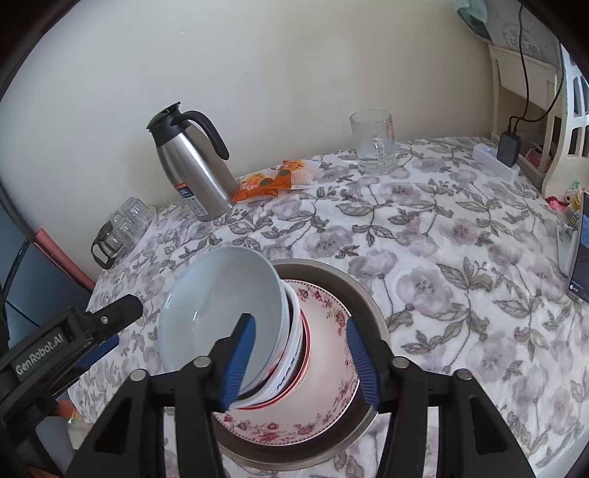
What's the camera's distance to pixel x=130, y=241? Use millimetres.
538

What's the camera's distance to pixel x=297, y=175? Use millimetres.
420

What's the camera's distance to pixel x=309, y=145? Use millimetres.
532

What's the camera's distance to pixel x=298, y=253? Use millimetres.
351

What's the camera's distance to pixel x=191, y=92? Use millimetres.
397

